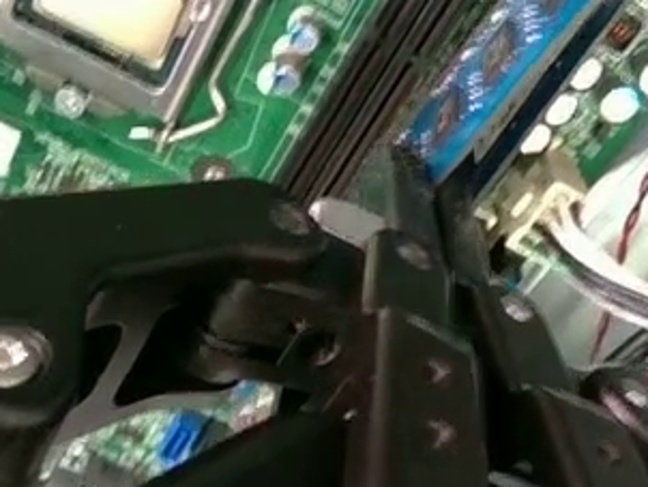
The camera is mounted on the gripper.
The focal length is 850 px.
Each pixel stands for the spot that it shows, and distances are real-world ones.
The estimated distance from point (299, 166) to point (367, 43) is 3.5 centimetres.
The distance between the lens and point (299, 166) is 20.3 centimetres.
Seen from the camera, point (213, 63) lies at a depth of 19.3 centimetres.
